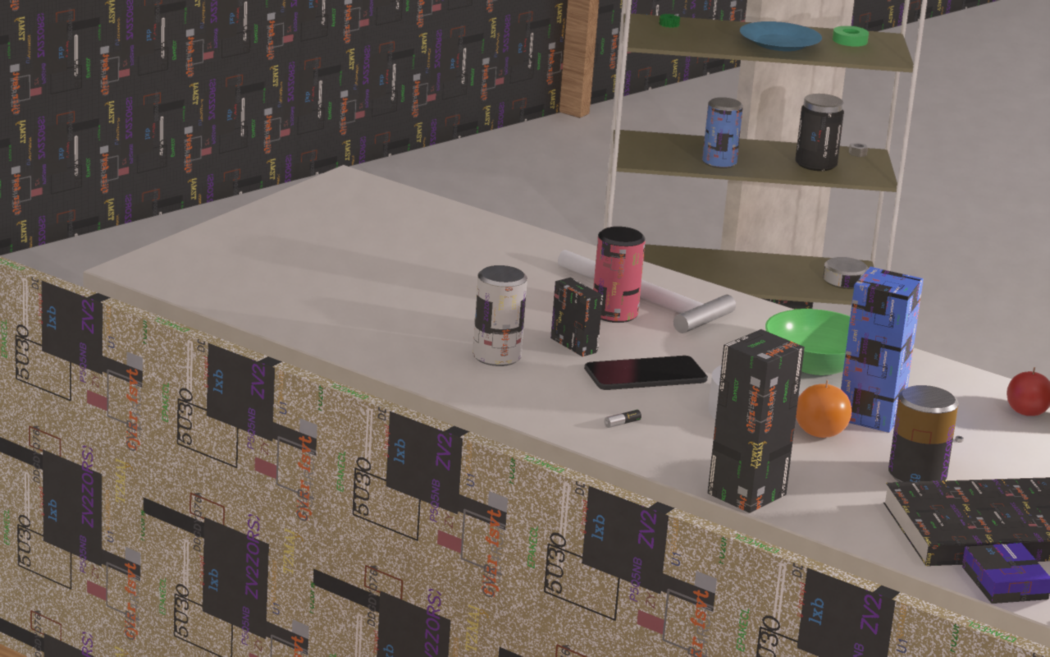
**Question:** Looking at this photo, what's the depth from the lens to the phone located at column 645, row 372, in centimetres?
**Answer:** 349 cm, roughly.

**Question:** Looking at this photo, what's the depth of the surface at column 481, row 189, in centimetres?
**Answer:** 611 cm, roughly.

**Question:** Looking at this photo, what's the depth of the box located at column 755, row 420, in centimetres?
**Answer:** 311 cm, roughly.

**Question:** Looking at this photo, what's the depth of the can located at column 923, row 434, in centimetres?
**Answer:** 322 cm, roughly.

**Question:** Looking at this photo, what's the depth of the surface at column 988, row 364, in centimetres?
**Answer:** 540 cm, roughly.

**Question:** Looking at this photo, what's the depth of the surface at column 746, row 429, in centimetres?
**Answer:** 313 cm, roughly.

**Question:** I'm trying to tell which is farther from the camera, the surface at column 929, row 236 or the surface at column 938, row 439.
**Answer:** The surface at column 929, row 236 sits farther back.

